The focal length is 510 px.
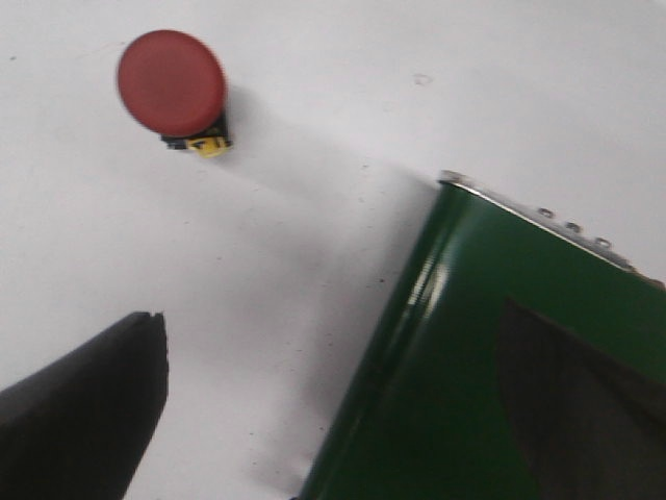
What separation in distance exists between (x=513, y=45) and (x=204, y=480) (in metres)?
0.283

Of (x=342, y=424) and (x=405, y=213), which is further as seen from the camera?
(x=405, y=213)

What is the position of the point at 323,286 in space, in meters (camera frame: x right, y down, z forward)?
(-0.006, 0.032, 0.270)

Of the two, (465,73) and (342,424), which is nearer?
(342,424)

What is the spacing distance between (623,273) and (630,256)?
88 millimetres

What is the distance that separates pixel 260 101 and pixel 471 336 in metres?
0.154

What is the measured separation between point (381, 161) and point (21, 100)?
18.0 cm

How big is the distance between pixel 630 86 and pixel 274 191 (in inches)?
8.08

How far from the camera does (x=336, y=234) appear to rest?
0.885 ft

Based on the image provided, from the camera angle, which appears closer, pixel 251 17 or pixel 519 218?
pixel 519 218

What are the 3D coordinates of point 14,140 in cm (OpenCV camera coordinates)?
(-15.5, -4.2, 25.0)

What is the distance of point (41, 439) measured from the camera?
6.7 centimetres

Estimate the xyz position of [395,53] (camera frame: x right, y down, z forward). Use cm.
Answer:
(3.3, -9.1, 27.0)

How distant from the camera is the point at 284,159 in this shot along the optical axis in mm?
265

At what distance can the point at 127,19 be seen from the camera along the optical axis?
0.254m

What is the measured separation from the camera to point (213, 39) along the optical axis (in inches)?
10.18

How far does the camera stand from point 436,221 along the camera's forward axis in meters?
0.210

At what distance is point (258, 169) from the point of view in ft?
0.864

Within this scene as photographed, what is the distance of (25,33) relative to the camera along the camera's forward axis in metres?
0.249

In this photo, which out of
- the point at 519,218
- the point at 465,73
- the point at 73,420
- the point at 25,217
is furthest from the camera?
the point at 465,73

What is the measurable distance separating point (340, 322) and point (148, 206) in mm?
116

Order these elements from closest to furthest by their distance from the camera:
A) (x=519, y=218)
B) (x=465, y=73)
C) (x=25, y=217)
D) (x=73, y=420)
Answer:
1. (x=73, y=420)
2. (x=519, y=218)
3. (x=25, y=217)
4. (x=465, y=73)

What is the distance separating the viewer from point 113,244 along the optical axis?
25.7 cm
